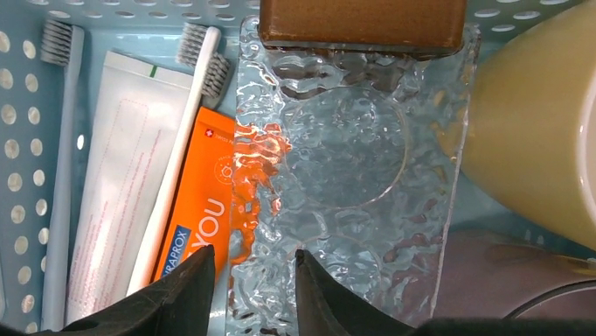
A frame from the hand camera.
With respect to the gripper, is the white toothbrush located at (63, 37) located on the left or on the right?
Left
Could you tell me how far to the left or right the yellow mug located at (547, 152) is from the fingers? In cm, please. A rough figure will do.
Right by 8cm
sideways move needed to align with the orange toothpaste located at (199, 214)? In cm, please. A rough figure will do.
Left by 3cm
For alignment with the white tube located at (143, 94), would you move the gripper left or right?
Left
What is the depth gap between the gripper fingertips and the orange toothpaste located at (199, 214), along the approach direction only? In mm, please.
Approximately 34mm
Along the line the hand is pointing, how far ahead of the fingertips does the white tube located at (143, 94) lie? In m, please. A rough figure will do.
Approximately 0.08m
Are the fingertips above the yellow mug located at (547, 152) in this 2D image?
No
